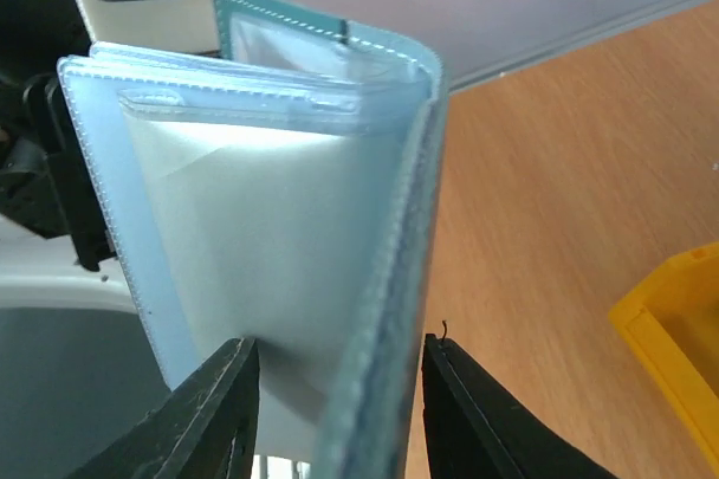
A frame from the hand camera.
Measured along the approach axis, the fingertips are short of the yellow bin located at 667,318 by 19.6 centimetres.
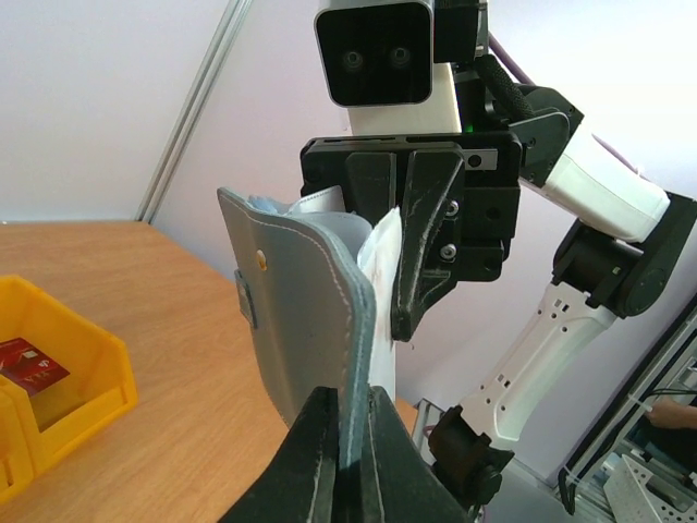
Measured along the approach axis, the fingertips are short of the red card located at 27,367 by 24.0 centimetres.
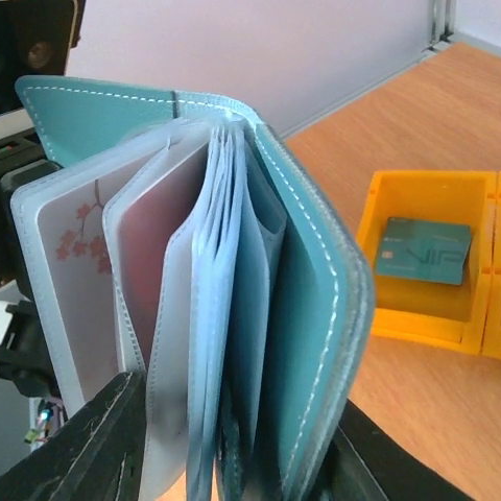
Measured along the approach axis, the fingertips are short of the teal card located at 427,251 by 33.2 centimetres.
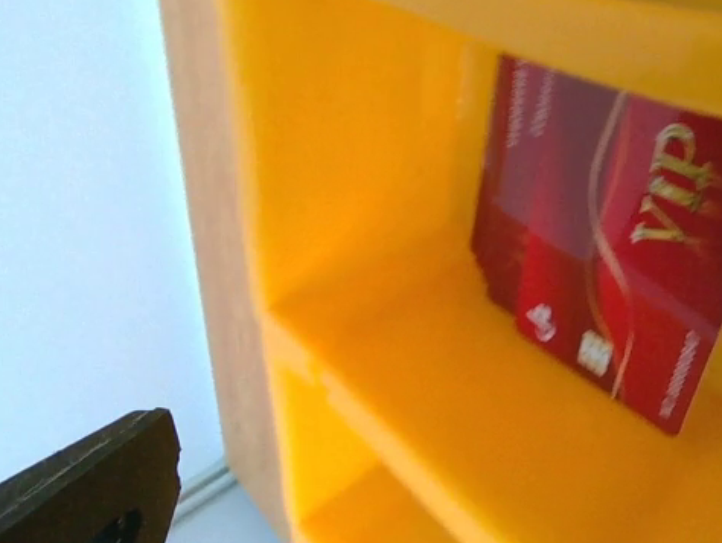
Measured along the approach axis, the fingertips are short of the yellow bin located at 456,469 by 3.2 centimetres.
